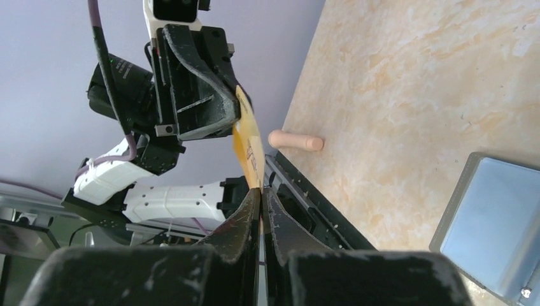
* **distance camera to pixel (108, 106):** 30 cm
* **pixel (108, 106) to pixel (324, 127) straight line:** 38 cm
* **range pixel (316, 106) to pixel (523, 189):** 44 cm
